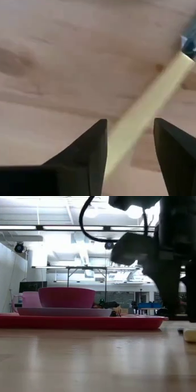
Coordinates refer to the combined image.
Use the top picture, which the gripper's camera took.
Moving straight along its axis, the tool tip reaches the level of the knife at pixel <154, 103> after 25 mm.
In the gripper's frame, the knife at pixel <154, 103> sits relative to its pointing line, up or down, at 3 mm up.
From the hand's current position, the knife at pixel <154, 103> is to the right.
